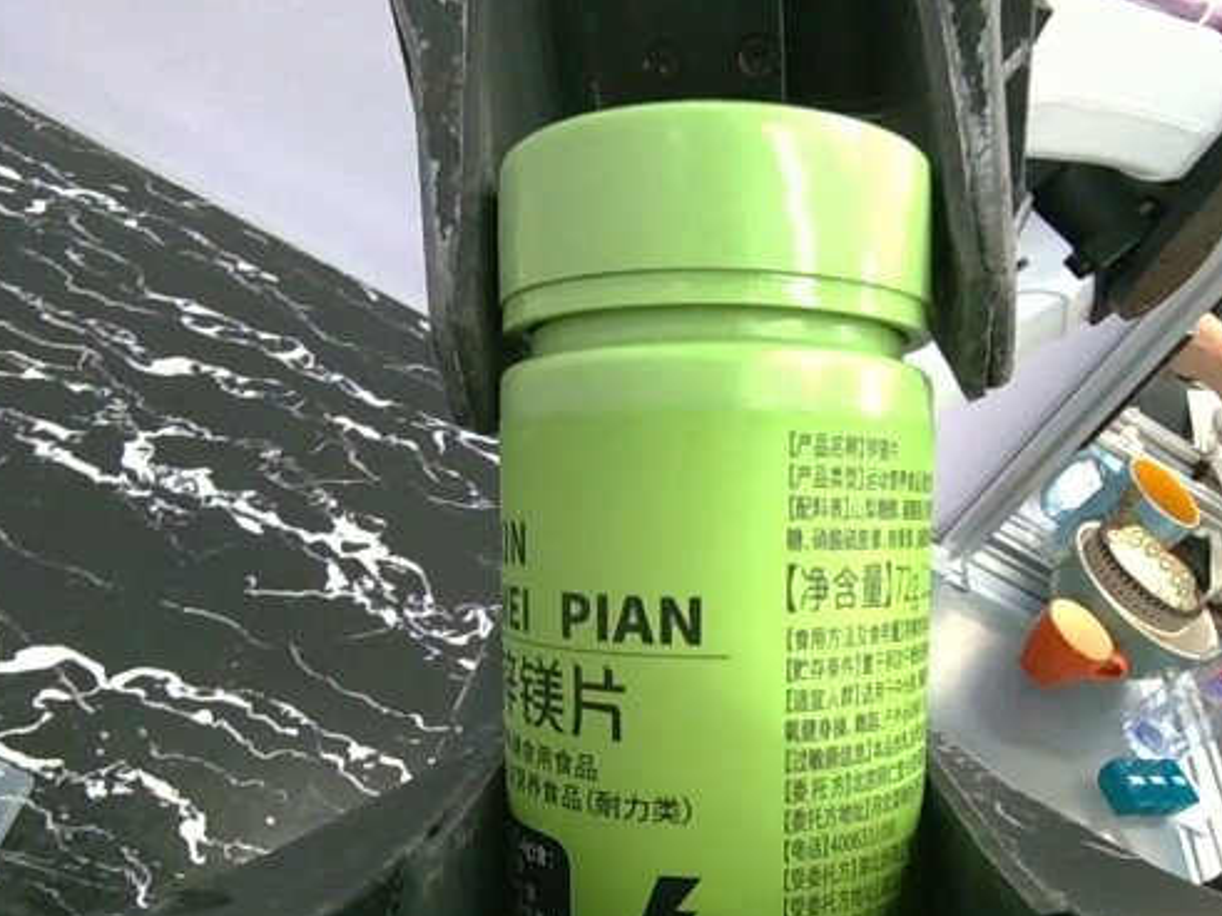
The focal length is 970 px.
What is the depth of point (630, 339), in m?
0.091
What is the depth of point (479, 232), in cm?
10.7
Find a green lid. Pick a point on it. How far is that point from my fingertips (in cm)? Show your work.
Where the fingertips would meet: at (712, 725), depth ≈ 14.9 cm
Green lid: at (680, 197), depth ≈ 8.8 cm
Ahead = object depth - fingertip depth = 8.8 - 14.9 = -6.1 cm
Right of the fingertips ≈ -0.2 cm
Down from the fingertips ≈ -5.6 cm
Total distance = sqrt(ahead^2 + right^2 + down^2) = sqrt((-6.1)^2 + (-0.2)^2 + (-5.6)^2) = 8.3 cm
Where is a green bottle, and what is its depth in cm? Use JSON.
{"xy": [718, 265], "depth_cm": 8.7}
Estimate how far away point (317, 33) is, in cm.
66.2
